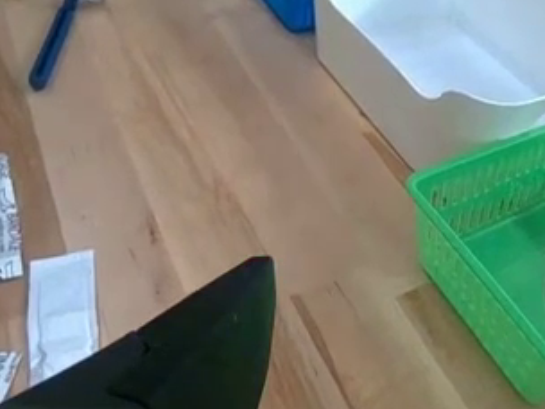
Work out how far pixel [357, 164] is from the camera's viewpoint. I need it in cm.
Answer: 35.0 centimeters
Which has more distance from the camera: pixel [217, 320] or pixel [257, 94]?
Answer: Pixel [257, 94]
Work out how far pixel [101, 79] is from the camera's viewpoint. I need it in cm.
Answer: 40.2 centimeters
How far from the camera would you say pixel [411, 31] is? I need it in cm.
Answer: 43.8 centimeters
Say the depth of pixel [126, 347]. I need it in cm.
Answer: 7.4 centimeters
